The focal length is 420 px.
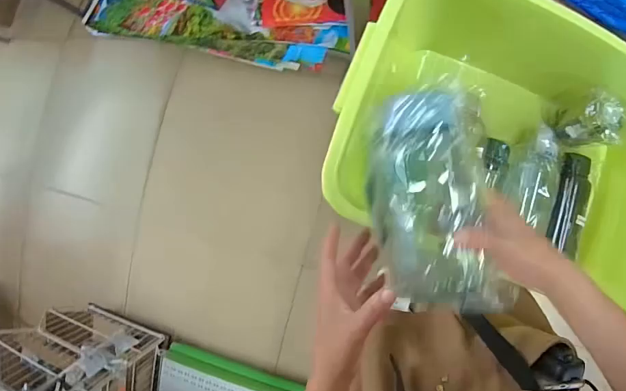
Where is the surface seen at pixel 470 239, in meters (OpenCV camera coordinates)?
(0.131, 0.035, 0.334)

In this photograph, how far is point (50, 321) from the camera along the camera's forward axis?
3.751ft

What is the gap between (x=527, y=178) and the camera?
0.71 metres

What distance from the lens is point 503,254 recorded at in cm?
33.3

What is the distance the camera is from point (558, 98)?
0.74 metres

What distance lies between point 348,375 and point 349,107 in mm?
315

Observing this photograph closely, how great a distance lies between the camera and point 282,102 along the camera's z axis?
4.209ft

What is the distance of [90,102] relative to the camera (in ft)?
4.61

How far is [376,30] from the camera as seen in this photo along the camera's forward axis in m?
0.51

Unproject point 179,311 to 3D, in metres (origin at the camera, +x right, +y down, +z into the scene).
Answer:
(-0.448, 0.364, 1.301)

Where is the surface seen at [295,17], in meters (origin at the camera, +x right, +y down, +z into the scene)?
(-0.058, -0.479, 1.058)

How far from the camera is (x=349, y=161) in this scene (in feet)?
1.70

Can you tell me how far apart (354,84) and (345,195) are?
5.54 inches

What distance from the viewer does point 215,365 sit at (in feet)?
4.02
